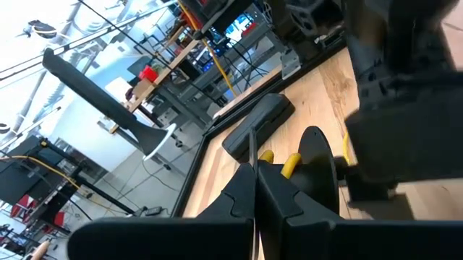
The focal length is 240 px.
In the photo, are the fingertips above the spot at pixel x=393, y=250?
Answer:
Yes.
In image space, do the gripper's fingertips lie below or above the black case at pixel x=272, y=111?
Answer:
The gripper's fingertips appear below the black case at pixel x=272, y=111 in the image.
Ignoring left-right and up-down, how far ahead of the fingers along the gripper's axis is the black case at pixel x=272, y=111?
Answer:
About 34.1 cm along the axis.
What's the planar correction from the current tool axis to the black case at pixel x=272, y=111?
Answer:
Move the gripper 6.3 cm to the right and 6.1 cm down.
